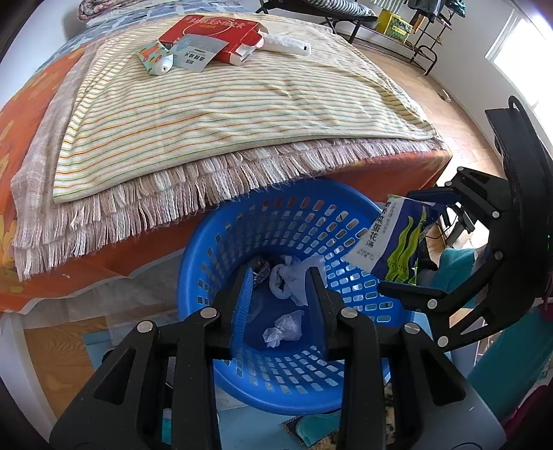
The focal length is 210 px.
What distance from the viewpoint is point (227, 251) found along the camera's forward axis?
0.286 meters

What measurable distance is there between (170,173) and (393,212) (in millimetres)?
183

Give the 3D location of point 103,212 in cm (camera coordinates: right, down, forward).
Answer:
(-12.5, -0.5, 11.6)

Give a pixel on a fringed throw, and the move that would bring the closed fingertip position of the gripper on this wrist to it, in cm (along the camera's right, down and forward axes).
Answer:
(138,204), offset (-9.7, -4.4, -0.5)

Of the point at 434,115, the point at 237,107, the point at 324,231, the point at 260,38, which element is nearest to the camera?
the point at 237,107

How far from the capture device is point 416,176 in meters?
0.307

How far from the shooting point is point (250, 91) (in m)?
0.191

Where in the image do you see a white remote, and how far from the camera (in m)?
(286, 43), 0.241 m

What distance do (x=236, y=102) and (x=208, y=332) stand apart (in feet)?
0.620

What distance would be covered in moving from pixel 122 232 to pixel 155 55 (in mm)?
226

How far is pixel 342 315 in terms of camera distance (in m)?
0.075

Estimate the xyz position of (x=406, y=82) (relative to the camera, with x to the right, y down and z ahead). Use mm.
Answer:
(1072, -1122, 1257)

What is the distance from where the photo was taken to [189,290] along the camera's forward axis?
16.2 cm

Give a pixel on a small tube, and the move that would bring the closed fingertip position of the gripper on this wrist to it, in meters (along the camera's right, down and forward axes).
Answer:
(157,58), offset (-0.146, -0.230, 0.043)

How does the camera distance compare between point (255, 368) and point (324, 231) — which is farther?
point (324, 231)

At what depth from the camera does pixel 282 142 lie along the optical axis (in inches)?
6.71

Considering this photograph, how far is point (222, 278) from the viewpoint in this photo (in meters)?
0.337

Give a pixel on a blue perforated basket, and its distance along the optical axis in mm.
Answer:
(297, 221), 312 mm

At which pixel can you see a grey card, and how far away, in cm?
[196, 52], 18.8 cm

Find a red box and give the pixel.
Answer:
(214, 35)

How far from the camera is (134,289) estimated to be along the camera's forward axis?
1.144 feet

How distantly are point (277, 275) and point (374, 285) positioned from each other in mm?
190

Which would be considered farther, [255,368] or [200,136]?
[255,368]
